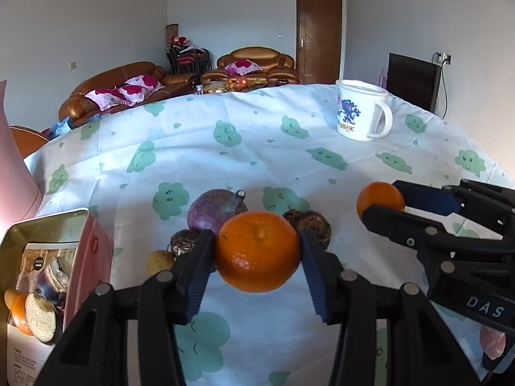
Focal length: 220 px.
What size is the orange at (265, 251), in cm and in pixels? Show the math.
True size ≈ 4.3 cm
Edges: (214, 251), (300, 251)
Apparent size = 300 − 214 = 86 px
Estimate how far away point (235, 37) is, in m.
3.533
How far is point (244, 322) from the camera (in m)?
0.127
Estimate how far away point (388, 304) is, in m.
0.060
